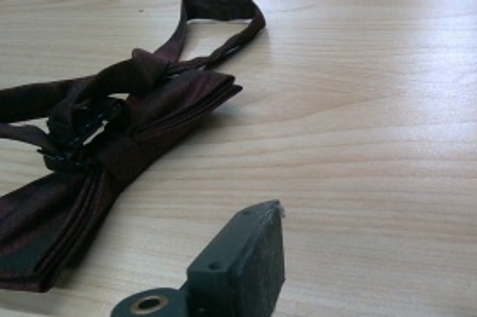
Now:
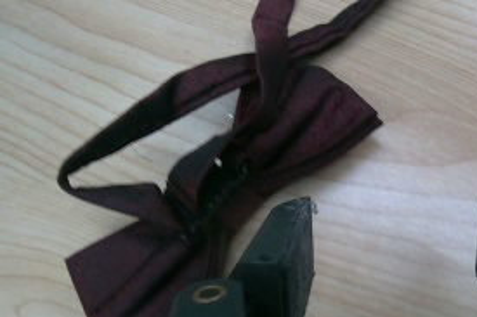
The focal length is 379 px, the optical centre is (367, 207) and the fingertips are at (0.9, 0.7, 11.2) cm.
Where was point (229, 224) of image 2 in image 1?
[112, 170]
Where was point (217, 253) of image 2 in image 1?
[97, 195]
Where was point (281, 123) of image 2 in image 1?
[158, 96]
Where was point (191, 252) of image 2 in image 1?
[70, 192]
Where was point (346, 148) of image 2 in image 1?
[214, 107]
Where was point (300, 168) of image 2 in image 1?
[173, 121]
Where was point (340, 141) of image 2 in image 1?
[208, 101]
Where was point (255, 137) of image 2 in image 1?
[134, 102]
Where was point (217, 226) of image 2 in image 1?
[98, 166]
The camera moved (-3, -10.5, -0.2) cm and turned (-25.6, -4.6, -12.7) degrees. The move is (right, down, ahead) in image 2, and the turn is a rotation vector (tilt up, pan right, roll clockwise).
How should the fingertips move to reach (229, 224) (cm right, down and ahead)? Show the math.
In image 1: (112, 170)
Lens distortion: small
Without the rotation = (112, 170) rotated by (25.6, 4.6, 12.7) degrees = (146, -79)
Parallax in y = -79 - 224 = -303 px
Pixels from centre = -79 - 207 = -286 px
Depth = (focal length · move down - pixels from centre · move ahead) / parallax = (379 · (-10.5) - (-286) · (-0.2)) / (-303) = (-3979.5 - 57.2) / (-303) = -4036.7 / (-303) = 13.3 cm
Right of the camera = (x - centre x) · depth / focal length = (229 - 367) · 13.3 / 379 = -4.8 cm
Down from the camera = (y - centre y) · depth / focal length = (224 - 207) · 13.3 / 379 = 0.6 cm
Offset = (right, down, depth) - fingertips = (-4.8, 0.6, 13.3) - (0.9, 0.7, 11.2) = (-5.7, -0.1, 2.1) cm
Would the fingertips close on that exact spot? no
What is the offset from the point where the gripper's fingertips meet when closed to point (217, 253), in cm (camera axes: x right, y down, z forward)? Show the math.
In image 1: (97, 195)
Lens distortion: small
Without the rotation = (97, 195) rotated by (25.6, 4.6, 12.7) degrees = (132, -49)
Parallax in y = -49 - 253 = -302 px
Pixels from centre = -49 - 207 = -256 px
Depth = (focal length · move down - pixels from centre · move ahead) / parallax = (379 · (-10.5) - (-256) · (-0.2)) / (-302) = (-3979.5 - 51.2) / (-302) = -4030.7 / (-302) = 13.3 cm
Right of the camera = (x - centre x) · depth / focal length = (217 - 367) · 13.3 / 379 = -5.3 cm
Down from the camera = (y - centre y) · depth / focal length = (253 - 207) · 13.3 / 379 = 1.6 cm
Offset = (right, down, depth) - fingertips = (-5.3, 1.6, 13.3) - (0.9, 0.7, 11.2) = (-6.2, 0.9, 2.1) cm
Would the fingertips close on that exact spot? no
